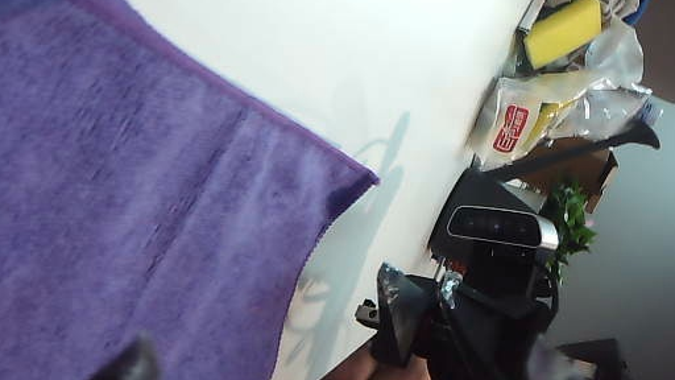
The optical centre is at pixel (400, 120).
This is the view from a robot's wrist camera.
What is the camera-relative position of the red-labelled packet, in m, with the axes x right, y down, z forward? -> [0.149, 0.007, 0.779]
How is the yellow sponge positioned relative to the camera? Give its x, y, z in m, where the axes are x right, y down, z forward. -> [0.215, -0.120, 0.788]
